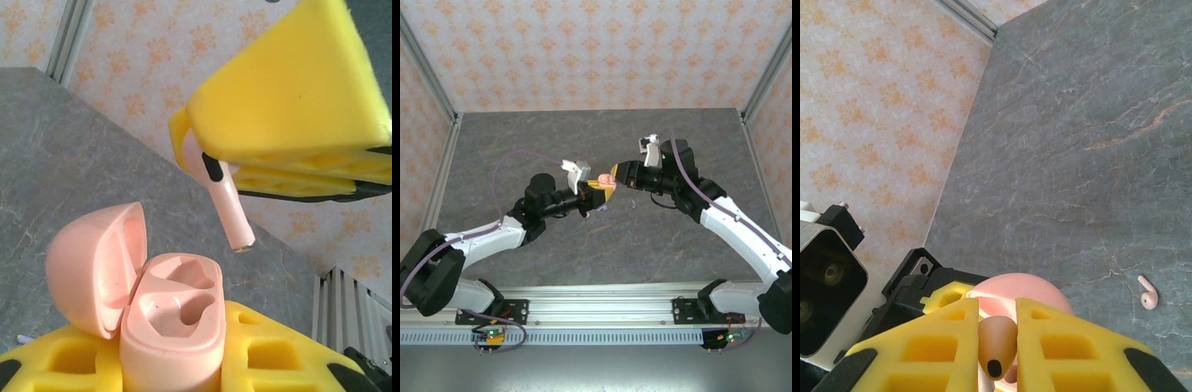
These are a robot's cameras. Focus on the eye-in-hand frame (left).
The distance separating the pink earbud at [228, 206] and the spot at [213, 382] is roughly 0.04 m.
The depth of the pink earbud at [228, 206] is 0.08 m.
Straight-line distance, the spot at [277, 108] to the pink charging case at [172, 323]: 0.05 m.
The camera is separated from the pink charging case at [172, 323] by 0.07 m.
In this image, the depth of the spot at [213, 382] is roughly 0.06 m.
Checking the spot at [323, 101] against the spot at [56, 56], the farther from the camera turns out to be the spot at [56, 56].
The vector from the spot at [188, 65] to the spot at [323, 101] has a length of 0.64 m.
